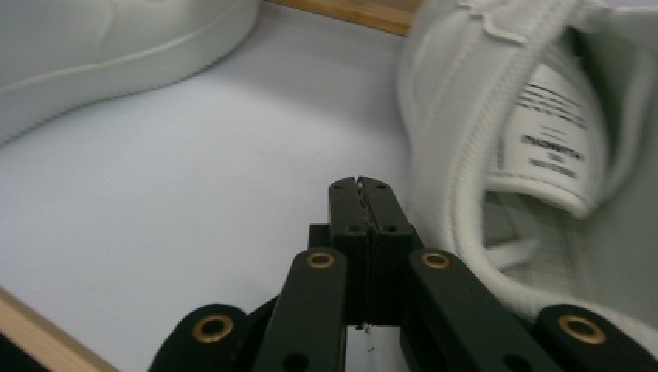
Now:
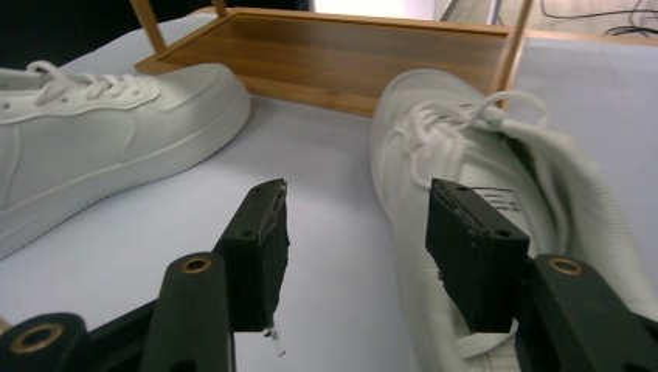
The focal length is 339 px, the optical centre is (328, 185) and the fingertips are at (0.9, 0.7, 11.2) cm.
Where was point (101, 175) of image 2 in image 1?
[71, 78]
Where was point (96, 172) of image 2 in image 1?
[64, 73]
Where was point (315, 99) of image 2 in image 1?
[336, 8]
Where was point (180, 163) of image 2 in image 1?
[171, 72]
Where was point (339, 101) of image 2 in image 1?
[364, 12]
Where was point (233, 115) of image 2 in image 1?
[237, 17]
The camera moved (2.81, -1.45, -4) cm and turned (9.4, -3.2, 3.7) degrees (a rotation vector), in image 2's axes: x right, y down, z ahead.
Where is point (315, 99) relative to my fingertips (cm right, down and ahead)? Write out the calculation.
In image 1: (336, 8)
Lens distortion: small
Corrected for the turn = (336, 8) rotated by (-9.4, 3.2, -3.7) degrees = (345, 73)
Parallax in x = 345 − 315 = 30 px
Pixels from centre = 345 − 328 = 17 px
Depth = (focal length × move right − pixels from centre × move ahead) ÷ parallax = (339 × 2.81 − 17 × (-4)) ÷ 30 = (952.59 − (-68)) ÷ 30 = 1020.59 ÷ 30 = 34.0 cm
Right of the camera = (x − centre x) × depth ÷ focal length = (315 − 328) × 34.0 ÷ 339 = -1.3 cm
Down from the camera = (y − centre y) × depth ÷ focal length = (99 − 185) × 34.0 ÷ 339 = -8.6 cm
From the fingertips = (right, down, depth) − fingertips = (-1.3, -8.6, 34.0) − (0.9, 0.7, 11.2) = (-2.2, -9.3, 22.8) cm
Between the fingers? no
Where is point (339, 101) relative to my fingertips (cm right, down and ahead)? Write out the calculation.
In image 1: (364, 12)
Lens distortion: small
Corrected for the turn = (364, 12) rotated by (-9.4, 3.2, -3.7) degrees = (371, 74)
Parallax in x = 371 − 339 = 32 px
Pixels from centre = 371 − 328 = 43 px
Depth = (focal length × move right − pixels from centre × move ahead) ÷ parallax = (339 × 2.81 − 43 × (-4)) ÷ 32 = (952.59 − (-172)) ÷ 32 = 1124.59 ÷ 32 = 35.1 cm
Right of the camera = (x − centre x) × depth ÷ focal length = (339 − 328) × 35.1 ÷ 339 = 1.1 cm
Down from the camera = (y − centre y) × depth ÷ focal length = (101 − 185) × 35.1 ÷ 339 = -8.7 cm
From the fingertips = (right, down, depth) − fingertips = (1.1, -8.7, 35.1) − (0.9, 0.7, 11.2) = (0.2, -9.4, 23.9) cm
Between the fingers? no
